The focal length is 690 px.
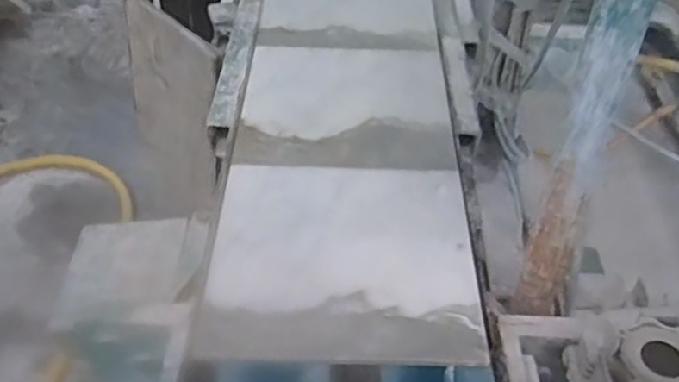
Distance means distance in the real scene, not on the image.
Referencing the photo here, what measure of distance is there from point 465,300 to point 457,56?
502mm

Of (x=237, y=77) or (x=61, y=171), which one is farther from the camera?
(x=61, y=171)

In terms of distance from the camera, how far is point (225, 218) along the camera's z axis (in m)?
0.832

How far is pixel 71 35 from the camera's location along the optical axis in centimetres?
247.2

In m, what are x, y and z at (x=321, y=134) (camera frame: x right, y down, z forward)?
(-0.024, -0.077, 0.963)

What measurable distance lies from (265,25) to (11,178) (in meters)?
1.144

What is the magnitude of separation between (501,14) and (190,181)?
0.774 metres

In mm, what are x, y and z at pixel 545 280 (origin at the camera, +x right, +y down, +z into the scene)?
(243, 106, 803)

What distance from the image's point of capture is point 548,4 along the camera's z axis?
0.942 metres

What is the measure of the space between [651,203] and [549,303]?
133.9cm

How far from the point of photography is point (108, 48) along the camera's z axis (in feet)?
8.011

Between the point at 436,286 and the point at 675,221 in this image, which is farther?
the point at 675,221

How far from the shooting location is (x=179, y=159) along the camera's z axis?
150.6 centimetres

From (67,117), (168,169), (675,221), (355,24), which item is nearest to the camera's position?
(355,24)

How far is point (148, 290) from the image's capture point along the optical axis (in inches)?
46.71

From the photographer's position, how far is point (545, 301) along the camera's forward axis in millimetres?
823

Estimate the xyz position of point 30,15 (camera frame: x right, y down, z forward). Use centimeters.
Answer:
(-109.1, -61.5, 249.2)

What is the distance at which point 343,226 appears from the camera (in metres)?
0.829

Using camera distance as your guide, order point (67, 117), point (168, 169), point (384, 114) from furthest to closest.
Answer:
point (67, 117) → point (168, 169) → point (384, 114)

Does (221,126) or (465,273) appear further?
(221,126)

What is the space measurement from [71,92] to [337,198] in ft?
5.639

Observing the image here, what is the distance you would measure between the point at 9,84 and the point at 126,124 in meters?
0.558

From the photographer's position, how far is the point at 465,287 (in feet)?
2.502
